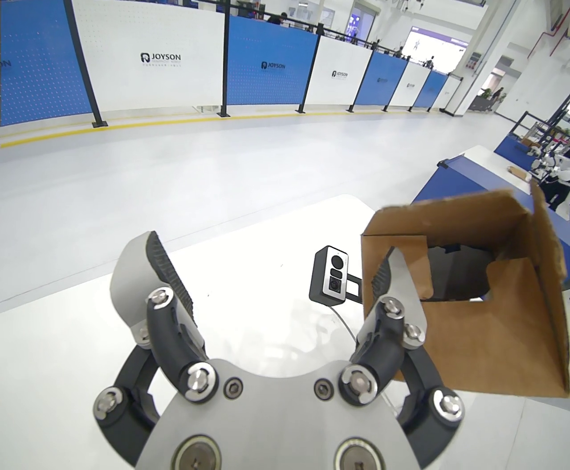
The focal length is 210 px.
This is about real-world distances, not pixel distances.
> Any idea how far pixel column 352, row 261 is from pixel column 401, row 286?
48.9 cm
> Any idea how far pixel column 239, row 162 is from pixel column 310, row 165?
78.7 cm
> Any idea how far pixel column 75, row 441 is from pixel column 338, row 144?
327.9 cm
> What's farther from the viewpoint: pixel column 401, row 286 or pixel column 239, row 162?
pixel column 239, row 162
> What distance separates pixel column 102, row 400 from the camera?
6.6 cm
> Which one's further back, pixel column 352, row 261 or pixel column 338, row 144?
pixel column 338, row 144
